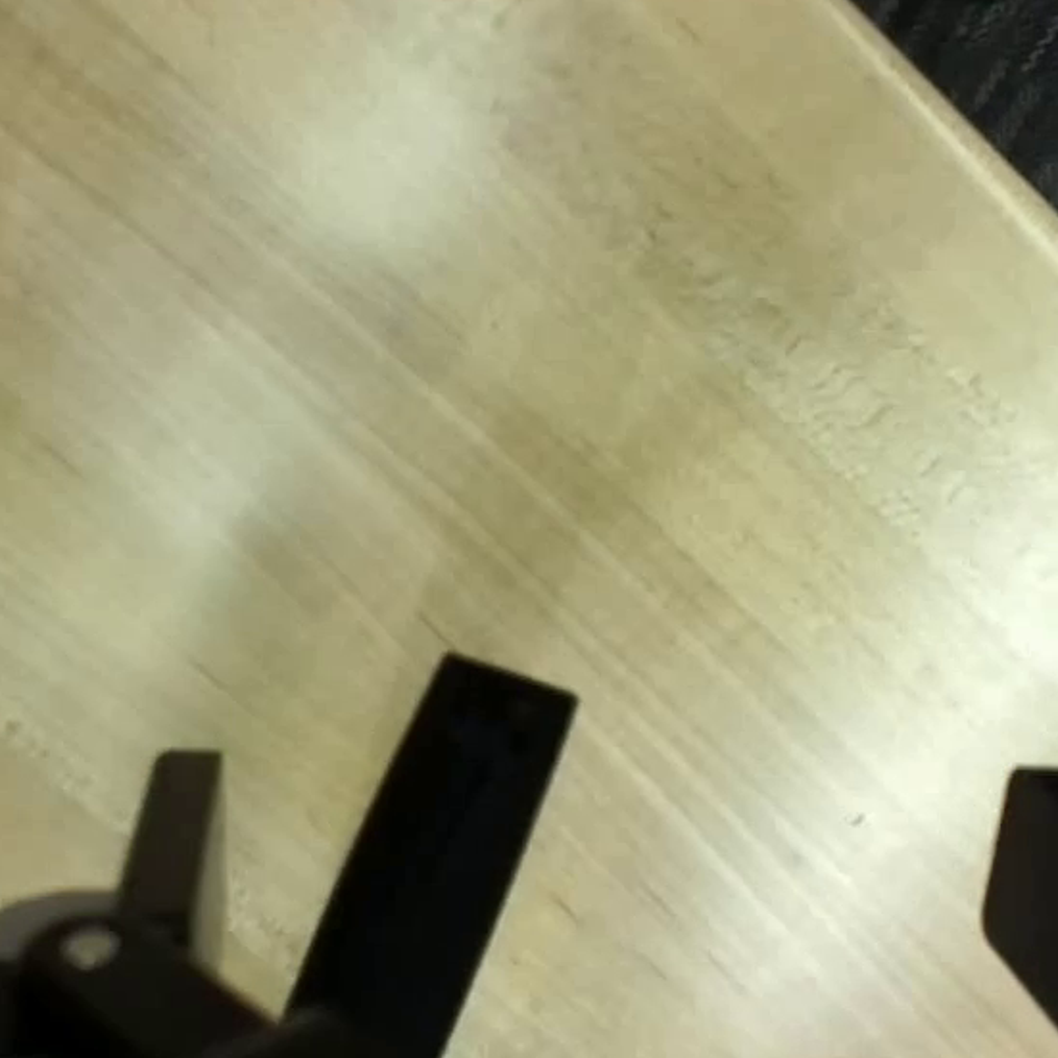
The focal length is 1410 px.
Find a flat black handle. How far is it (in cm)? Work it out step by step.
Position in the image: (442, 849)
Edge pixels: (359, 828), (510, 890)
Size in the image = sqrt((510 - 359)^2 + (890 - 828)^2) = 163 px
Actual size ≈ 2.0 cm
Depth = focal length * actual size / size in the image = 1410 * 2.0 / 163 = 17.3 cm
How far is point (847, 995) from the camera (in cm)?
25.6
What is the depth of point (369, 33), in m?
0.23
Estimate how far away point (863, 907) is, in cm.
25.2
